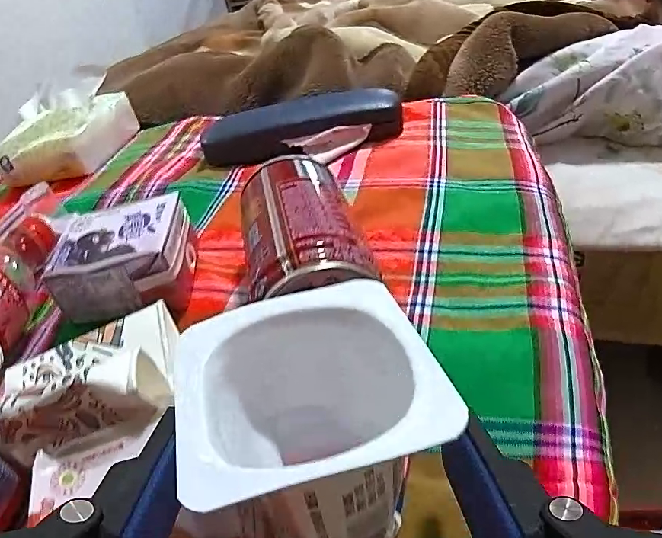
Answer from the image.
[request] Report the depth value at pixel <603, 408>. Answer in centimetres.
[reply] about 15.7cm
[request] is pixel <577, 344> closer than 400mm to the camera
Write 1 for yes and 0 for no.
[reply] 1
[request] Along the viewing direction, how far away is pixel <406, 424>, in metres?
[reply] about 0.089m
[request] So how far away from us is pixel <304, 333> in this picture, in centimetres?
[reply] about 12.0cm
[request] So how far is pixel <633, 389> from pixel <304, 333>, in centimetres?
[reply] about 68.3cm
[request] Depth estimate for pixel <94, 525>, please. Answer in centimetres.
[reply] about 6.6cm
